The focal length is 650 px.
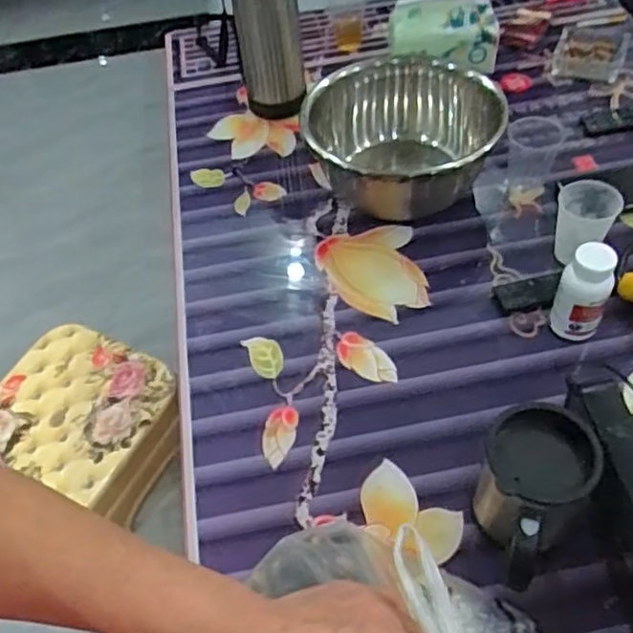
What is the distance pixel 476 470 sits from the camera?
61.5 cm

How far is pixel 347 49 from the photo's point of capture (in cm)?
114.0

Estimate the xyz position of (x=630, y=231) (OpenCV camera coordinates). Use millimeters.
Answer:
(384, -104, 802)

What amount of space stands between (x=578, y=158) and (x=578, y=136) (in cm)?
4.9

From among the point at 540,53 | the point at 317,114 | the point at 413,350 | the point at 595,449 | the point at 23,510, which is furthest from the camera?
the point at 540,53

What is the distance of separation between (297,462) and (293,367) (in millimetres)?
113

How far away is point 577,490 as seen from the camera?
19.27 inches

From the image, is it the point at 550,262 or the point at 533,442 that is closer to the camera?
the point at 533,442

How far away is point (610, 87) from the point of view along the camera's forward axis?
977 millimetres

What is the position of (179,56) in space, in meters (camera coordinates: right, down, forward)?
(-0.240, -0.455, 1.146)

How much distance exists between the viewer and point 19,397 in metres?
0.975

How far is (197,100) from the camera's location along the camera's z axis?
1059 millimetres

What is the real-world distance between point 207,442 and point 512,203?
0.495m

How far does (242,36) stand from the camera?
1.068 metres

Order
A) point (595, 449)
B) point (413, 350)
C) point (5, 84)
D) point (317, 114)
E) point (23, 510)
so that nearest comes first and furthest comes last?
point (23, 510)
point (595, 449)
point (413, 350)
point (317, 114)
point (5, 84)

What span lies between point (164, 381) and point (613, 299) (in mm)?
592

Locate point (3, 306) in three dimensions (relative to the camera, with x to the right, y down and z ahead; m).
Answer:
(-0.829, -0.027, 1.733)

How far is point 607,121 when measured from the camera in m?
0.930

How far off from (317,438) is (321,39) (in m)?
0.789

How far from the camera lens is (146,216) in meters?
1.930

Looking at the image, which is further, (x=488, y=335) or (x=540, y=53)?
(x=540, y=53)

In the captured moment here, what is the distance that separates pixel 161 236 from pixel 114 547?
5.304ft

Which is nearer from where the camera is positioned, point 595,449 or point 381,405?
point 595,449
